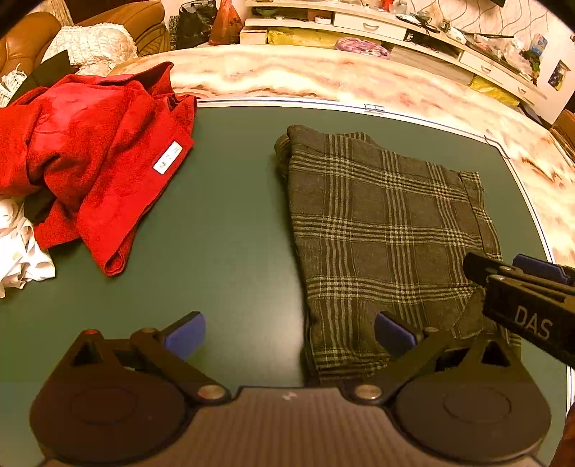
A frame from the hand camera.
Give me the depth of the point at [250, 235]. Roughly 0.227 m from the viewpoint.
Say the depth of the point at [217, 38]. I'd say 1.298 m.
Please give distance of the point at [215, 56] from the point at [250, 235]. Approximately 0.437 m.
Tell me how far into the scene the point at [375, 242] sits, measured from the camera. The depth is 0.220 m.
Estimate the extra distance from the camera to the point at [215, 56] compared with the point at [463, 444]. That's about 0.384 m.
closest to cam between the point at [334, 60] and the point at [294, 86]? Going with the point at [294, 86].
